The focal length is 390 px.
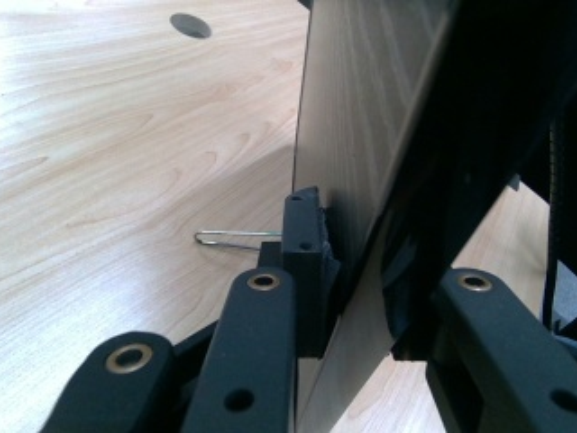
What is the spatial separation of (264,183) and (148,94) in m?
0.137

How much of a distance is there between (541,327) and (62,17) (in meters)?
0.470

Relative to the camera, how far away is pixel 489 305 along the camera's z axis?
6.8 cm

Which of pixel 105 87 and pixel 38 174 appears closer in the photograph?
pixel 38 174

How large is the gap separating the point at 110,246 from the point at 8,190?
7.6 centimetres

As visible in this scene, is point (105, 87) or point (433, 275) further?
point (105, 87)

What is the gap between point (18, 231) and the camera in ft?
0.827

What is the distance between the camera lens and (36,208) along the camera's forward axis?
266mm

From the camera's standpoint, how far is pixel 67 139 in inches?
12.11

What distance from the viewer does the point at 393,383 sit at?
291 millimetres

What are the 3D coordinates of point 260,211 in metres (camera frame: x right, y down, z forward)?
(-0.024, -0.004, 0.339)

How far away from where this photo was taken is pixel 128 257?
0.887 ft

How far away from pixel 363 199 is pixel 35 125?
1.037 feet

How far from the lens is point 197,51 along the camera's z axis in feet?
1.453

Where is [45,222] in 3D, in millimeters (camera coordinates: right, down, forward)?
(-159, 4, 263)

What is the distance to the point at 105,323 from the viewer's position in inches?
9.43

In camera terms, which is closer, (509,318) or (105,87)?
(509,318)

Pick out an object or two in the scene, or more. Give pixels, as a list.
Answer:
- thin metal wire stand (229, 239)
